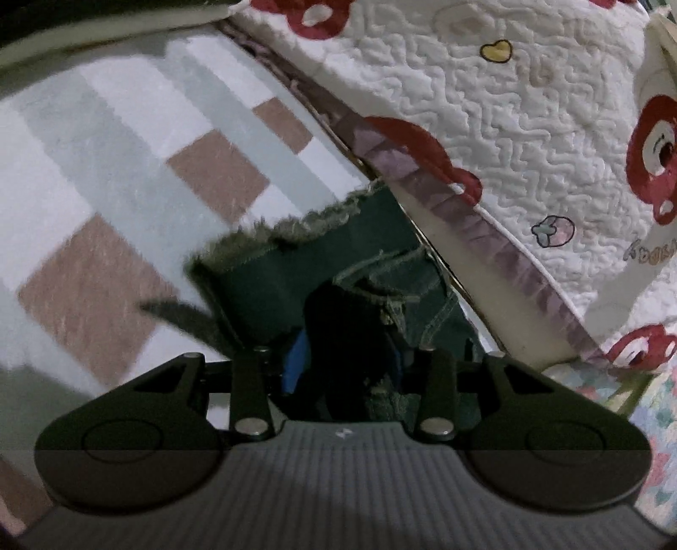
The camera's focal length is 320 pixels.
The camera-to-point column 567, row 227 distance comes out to 400 mm.
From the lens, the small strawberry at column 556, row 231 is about 409 mm away.
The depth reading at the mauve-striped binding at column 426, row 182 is 410 mm.
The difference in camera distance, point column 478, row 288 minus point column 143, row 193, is 312 mm.
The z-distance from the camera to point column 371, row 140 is 388 mm.
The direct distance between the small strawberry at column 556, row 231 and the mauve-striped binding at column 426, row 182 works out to 226 mm.
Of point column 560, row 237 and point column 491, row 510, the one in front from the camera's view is point column 491, row 510.
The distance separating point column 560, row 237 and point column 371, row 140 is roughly 329 mm.
